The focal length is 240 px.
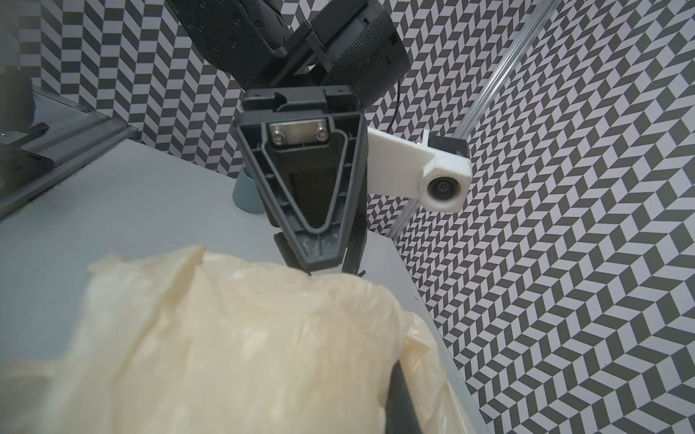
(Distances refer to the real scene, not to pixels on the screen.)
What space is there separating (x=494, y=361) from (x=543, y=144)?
44.4 cm

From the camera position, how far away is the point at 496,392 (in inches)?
18.44

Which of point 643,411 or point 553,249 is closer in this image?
point 643,411

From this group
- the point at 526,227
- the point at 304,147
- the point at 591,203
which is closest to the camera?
the point at 304,147

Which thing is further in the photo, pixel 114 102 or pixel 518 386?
pixel 114 102

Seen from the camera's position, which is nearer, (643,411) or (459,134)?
(643,411)

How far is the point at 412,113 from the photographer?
2.242ft

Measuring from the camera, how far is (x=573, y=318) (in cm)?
40.4

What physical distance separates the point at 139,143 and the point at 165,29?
0.734 feet

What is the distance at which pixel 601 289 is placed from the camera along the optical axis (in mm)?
386

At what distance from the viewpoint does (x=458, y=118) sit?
0.72 m

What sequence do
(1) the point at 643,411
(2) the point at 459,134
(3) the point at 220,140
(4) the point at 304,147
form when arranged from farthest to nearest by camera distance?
(2) the point at 459,134
(3) the point at 220,140
(1) the point at 643,411
(4) the point at 304,147

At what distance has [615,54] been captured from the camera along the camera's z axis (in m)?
0.47

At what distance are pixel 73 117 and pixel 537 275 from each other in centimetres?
93.3

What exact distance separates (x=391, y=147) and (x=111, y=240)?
0.41m

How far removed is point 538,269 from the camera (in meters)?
0.47

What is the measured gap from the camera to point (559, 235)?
1.486 feet

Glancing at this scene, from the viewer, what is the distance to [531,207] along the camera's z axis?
512 millimetres

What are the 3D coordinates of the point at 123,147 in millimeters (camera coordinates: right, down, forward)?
(-472, -143, 491)

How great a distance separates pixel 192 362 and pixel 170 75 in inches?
26.62

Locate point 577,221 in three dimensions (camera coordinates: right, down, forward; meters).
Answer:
(0.396, -0.002, 0.437)

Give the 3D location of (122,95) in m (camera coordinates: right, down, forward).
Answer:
(-0.500, -0.253, 0.516)

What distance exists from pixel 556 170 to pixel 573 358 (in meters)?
0.33
